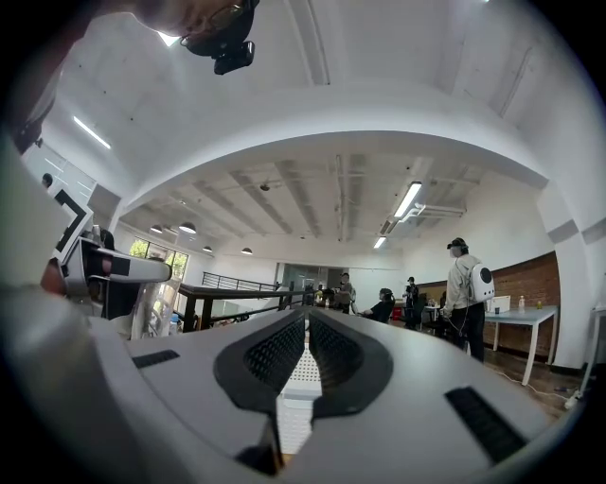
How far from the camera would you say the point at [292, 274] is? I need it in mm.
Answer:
approx. 6906 mm
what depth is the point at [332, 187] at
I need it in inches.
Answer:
approx. 141.1 in
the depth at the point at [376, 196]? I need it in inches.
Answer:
approx. 137.1 in
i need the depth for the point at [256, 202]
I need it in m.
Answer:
approx. 4.692 m
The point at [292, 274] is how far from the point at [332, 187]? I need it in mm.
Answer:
approx. 4767 mm
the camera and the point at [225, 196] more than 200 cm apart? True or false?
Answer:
true
